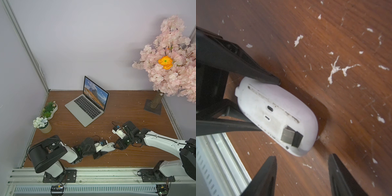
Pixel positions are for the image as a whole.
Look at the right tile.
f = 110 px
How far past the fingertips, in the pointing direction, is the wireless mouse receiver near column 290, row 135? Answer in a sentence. The forward offset of the wireless mouse receiver near column 290, row 135 from the gripper's fingertips along the approach axis is 18 millimeters.
